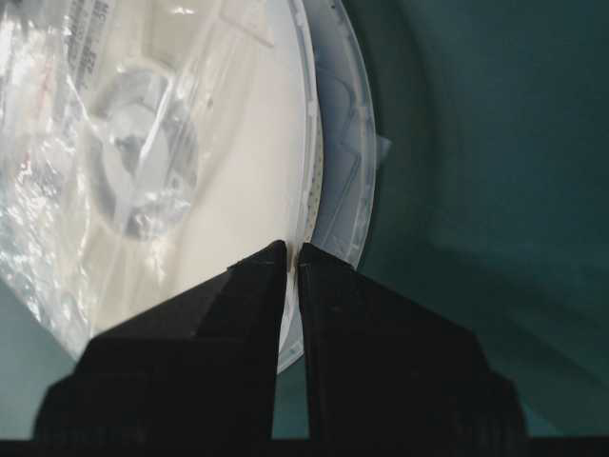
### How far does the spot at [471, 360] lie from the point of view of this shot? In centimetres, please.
7.9 cm.

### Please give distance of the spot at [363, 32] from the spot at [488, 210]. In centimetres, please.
5.7 cm.

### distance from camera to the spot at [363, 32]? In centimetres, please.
16.2 cm.

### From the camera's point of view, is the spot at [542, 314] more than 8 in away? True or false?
False.

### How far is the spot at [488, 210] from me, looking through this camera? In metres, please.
0.148 m.

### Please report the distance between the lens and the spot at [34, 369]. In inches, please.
11.1 in.

